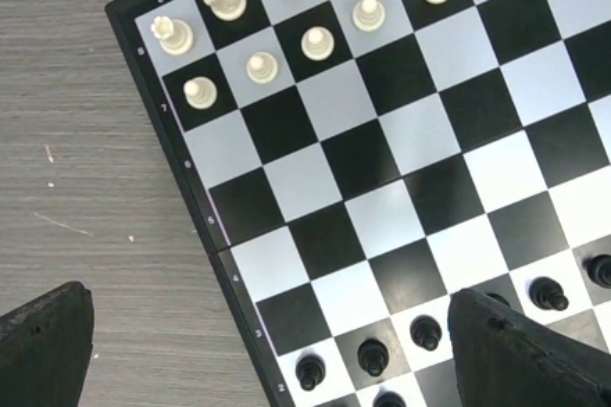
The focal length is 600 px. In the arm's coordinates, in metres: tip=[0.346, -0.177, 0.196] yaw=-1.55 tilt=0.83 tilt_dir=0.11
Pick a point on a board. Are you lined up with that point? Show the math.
Board: at (497, 154)
Where the gripper would land, going straight down: (303, 244)
Gap right in the image ≈ 0.096 m
Gap up in the image ≈ 0.046 m
Image right, in the arm's axes = (cos(yaw), sin(yaw)) = (cos(-1.55), sin(-1.55)) = (0.021, -1.000)
Image up, in the arm's axes = (-sin(yaw), cos(yaw)) = (1.000, 0.021)
Move = gap right · image right + gap up · image up = 0.096 · (0.021, -1.000) + 0.046 · (1.000, 0.021) = (0.048, -0.095) m
Target = tip + move = (0.346, -0.177) + (0.048, -0.095) = (0.394, -0.272) m
Length of the move = √(0.048² + (-0.095)²) = 0.106 m
Lined up (within 0.02 m)? 0.106 ≥ 0.02, so no
